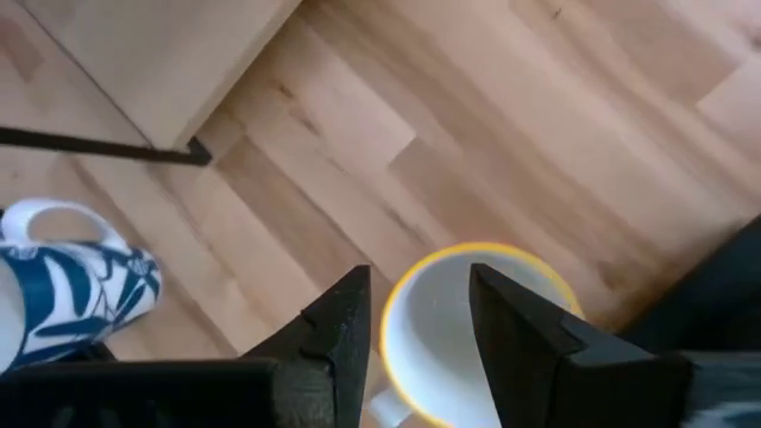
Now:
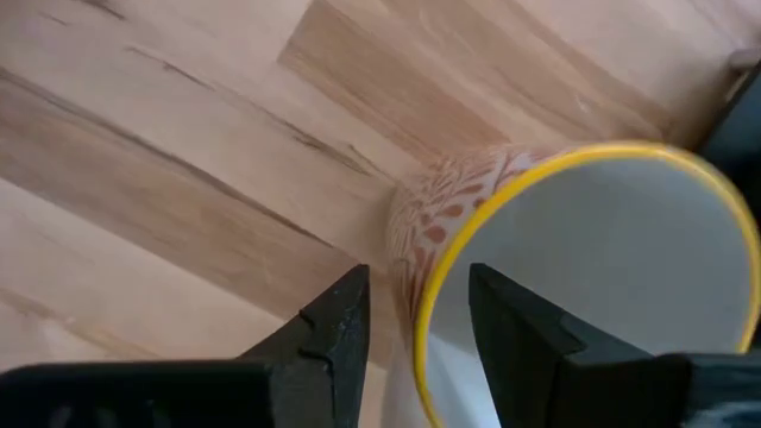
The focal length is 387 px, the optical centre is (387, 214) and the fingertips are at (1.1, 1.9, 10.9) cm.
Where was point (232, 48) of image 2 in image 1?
[364, 158]
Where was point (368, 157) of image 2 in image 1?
[426, 233]
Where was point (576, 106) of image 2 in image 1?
[585, 233]
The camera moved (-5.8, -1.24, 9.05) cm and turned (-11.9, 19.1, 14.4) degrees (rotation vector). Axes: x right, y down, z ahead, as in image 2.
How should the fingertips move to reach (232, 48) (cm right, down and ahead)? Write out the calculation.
Match in image 1: (364, 158)
Lens distortion: small
With the camera's turn undone = (364, 158) rotated by (11.9, -19.1, -14.4) degrees = (195, 90)
Shift in y = 90 - 48 = 42 px
Pixels from centre = 90 - 214 = -124 px
Depth = (focal length * move down - pixels from centre * move ahead) / shift = (387 * (-1.24) - (-124) * 9.05) / 42 = (-479.88 - (-1122.2)) / 42 = 642.32 / 42 = 15.3 cm
Right of the camera = (x - centre x) * depth / focal length = (232 - 387) * 15.3 / 387 = -6.1 cm
Down from the camera = (y - centre y) * depth / focal length = (48 - 214) * 15.3 / 387 = -6.6 cm
From the fingertips = (right, down, depth) - fingertips = (-6.1, -6.6, 15.3) - (1.1, 1.9, 10.9) = (-7.2, -8.5, 4.4) cm
Between the fingers? no
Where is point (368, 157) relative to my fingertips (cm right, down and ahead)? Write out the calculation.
Match in image 1: (426, 233)
Lens distortion: small
With the camera's turn undone = (426, 233) rotated by (11.9, -19.1, -14.4) degrees = (289, 158)
Shift in x = 289 - 368 = -79 px
Pixels from centre = 289 - 387 = -98 px
Depth = (focal length * move right - pixels from centre * move ahead) / shift = (387 * (-5.8) - (-98) * 9.05) / (-79) = (-2244.6 - (-886.9)) / (-79) = -1357.7 / (-79) = 17.2 cm
Right of the camera = (x - centre x) * depth / focal length = (368 - 387) * 17.2 / 387 = -0.8 cm
Down from the camera = (y - centre y) * depth / focal length = (157 - 214) * 17.2 / 387 = -2.5 cm
From the fingertips = (right, down, depth) - fingertips = (-0.8, -2.5, 17.2) - (1.1, 1.9, 10.9) = (-1.9, -4.4, 6.3) cm
Between the fingers? no
